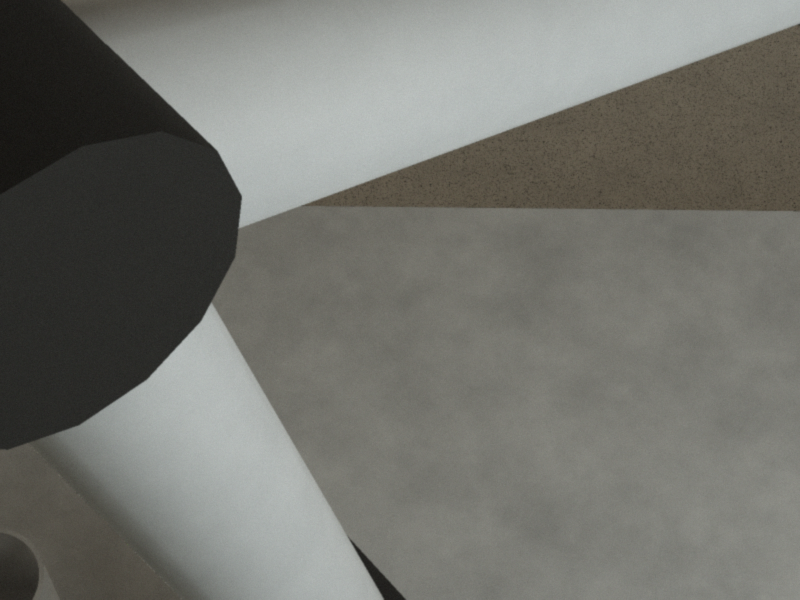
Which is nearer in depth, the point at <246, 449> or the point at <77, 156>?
point at <77, 156>
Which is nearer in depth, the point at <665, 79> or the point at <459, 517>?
point at <459, 517>
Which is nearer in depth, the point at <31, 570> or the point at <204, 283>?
point at <204, 283>
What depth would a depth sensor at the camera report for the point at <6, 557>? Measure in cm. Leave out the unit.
99.2
